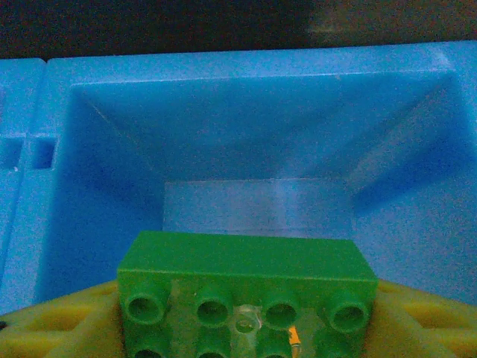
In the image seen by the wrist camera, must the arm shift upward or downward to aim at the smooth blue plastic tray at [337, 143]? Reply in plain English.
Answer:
Shift up.
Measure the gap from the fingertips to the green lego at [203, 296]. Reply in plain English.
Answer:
0.030 metres from the fingertips.
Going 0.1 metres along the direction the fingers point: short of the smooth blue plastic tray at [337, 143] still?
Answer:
no
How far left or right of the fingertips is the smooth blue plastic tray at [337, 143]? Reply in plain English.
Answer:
Approximately 0.047 metres to the right.
